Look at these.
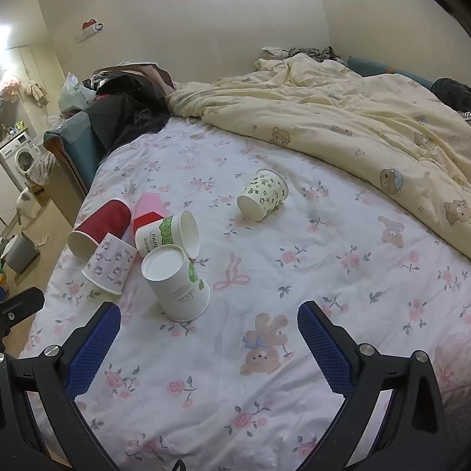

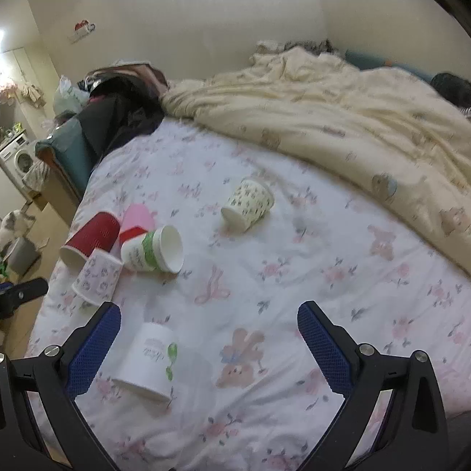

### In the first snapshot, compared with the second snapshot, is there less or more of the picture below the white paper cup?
less

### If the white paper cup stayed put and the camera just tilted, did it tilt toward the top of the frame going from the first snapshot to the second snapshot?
no

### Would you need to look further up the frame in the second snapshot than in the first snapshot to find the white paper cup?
yes

